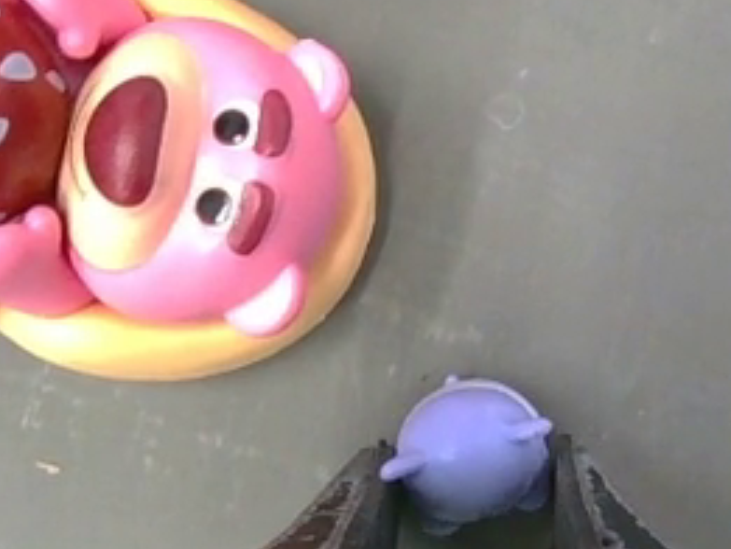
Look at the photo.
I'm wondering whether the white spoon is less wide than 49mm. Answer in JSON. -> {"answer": null}
